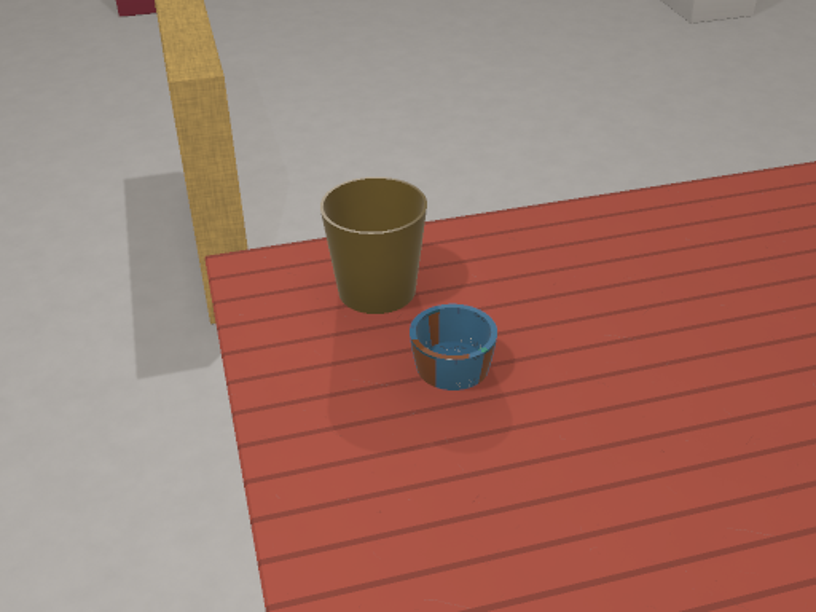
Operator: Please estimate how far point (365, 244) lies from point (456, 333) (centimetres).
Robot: 8.9
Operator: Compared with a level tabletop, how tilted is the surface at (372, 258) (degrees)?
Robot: 83
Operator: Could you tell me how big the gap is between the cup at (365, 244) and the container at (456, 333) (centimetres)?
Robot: 4.0
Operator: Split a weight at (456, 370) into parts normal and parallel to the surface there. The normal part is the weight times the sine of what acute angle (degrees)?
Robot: 7
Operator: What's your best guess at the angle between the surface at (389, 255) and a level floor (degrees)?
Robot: 83
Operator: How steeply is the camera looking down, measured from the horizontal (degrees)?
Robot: 38
